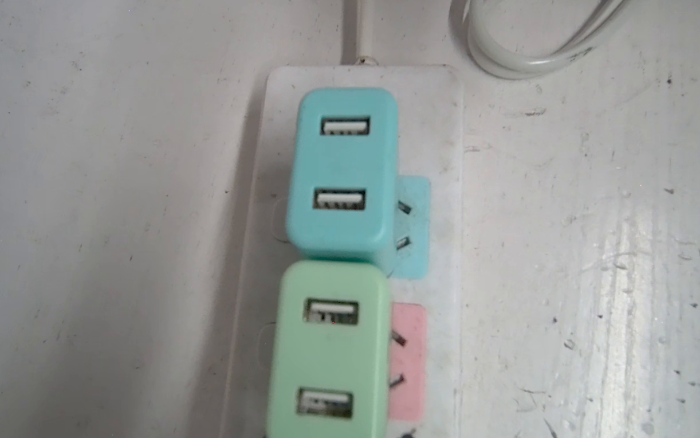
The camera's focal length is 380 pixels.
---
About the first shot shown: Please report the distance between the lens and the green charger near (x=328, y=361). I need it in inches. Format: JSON {"answer_in": 3.3}
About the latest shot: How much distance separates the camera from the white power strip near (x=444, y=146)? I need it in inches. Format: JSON {"answer_in": 5.6}
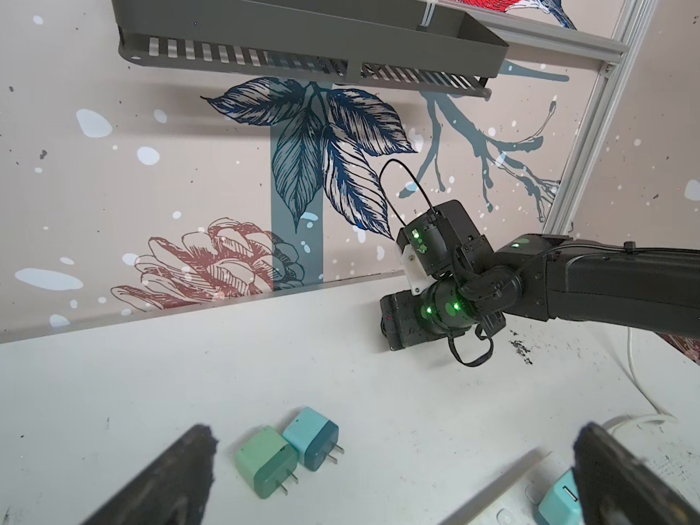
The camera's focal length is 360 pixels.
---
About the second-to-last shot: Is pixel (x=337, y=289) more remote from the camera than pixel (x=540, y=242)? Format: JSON {"answer": false}
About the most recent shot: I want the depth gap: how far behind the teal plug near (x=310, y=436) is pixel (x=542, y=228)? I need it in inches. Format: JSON {"answer_in": 17.6}
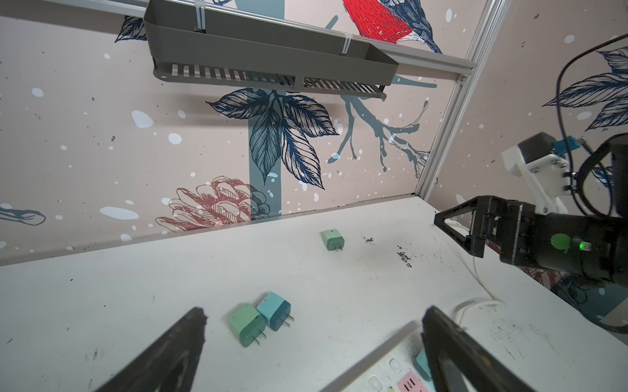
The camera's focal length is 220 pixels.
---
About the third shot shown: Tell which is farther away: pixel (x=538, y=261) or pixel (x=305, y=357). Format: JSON {"answer": "pixel (x=305, y=357)"}
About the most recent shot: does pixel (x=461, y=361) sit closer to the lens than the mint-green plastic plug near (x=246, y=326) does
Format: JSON {"answer": true}
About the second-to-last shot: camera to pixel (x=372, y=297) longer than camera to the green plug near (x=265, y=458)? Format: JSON {"answer": true}
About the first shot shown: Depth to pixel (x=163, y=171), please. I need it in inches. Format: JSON {"answer_in": 7.2}
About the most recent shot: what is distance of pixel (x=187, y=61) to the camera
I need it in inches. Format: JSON {"answer_in": 11.3}
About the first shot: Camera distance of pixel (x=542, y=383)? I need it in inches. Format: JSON {"answer_in": 5.7}
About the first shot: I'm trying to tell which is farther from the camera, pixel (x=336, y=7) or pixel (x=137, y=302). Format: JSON {"answer": "pixel (x=336, y=7)"}
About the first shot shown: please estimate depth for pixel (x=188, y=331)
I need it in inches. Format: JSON {"answer_in": 6.5}
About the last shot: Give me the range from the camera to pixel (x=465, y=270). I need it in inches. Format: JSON {"answer_in": 21.1}
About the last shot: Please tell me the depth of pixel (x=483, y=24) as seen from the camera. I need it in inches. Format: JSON {"answer_in": 24.3}
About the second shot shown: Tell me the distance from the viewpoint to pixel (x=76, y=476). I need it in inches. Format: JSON {"answer_in": 15.1}
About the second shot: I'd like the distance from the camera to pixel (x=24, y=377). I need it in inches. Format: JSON {"answer_in": 18.3}
